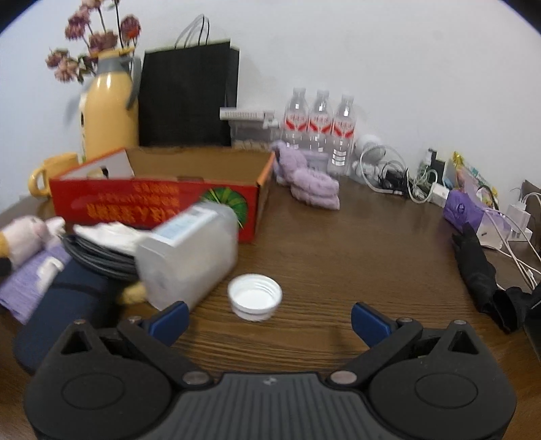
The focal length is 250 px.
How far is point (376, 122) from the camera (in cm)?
58.6
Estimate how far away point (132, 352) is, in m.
0.072
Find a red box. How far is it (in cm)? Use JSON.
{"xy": [134, 187], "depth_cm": 25.1}
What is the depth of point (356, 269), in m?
0.260
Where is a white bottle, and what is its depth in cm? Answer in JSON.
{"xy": [320, 124], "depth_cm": 56.7}
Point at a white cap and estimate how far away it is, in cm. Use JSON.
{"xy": [254, 295], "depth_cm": 18.6}
